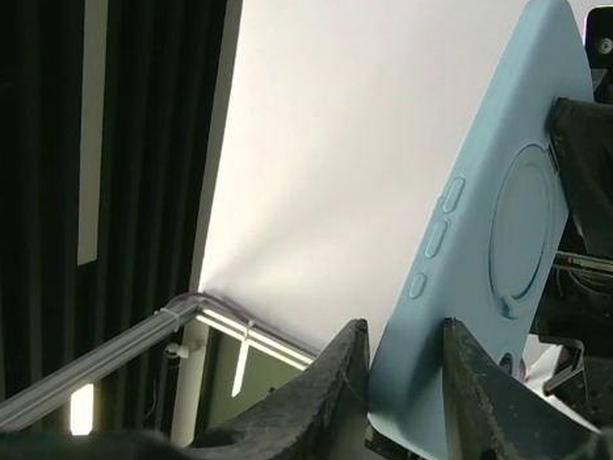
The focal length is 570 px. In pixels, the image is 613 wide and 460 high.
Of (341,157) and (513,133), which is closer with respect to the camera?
(513,133)

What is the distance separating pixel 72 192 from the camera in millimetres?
2230

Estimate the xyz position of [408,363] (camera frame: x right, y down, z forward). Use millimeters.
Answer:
(26, 33, 138)

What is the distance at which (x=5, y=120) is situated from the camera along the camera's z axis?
2001 mm

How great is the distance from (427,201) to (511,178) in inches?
24.16

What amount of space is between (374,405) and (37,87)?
6.862 feet

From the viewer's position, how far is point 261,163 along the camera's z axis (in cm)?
88.9

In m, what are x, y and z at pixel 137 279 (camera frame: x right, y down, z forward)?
(-0.777, 0.236, 2.840)

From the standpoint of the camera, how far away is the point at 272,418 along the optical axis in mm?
82

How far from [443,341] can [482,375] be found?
0.044m

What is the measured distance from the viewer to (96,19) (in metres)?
2.100

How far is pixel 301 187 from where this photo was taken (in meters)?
0.867

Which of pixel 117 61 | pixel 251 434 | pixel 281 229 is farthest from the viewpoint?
pixel 117 61

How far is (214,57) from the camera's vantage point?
2.657 metres

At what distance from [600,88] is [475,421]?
233 mm

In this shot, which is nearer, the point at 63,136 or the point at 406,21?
the point at 406,21

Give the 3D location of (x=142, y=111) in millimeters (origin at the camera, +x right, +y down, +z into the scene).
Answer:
(-619, -458, 2373)

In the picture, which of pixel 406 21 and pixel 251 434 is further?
pixel 406 21

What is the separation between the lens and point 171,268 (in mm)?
2974

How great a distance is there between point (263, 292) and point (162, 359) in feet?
8.185

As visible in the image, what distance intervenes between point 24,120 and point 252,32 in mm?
1417

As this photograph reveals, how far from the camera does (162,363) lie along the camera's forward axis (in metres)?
3.289

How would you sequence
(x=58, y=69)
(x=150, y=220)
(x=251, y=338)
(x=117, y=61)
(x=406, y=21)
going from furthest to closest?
(x=150, y=220), (x=117, y=61), (x=58, y=69), (x=251, y=338), (x=406, y=21)
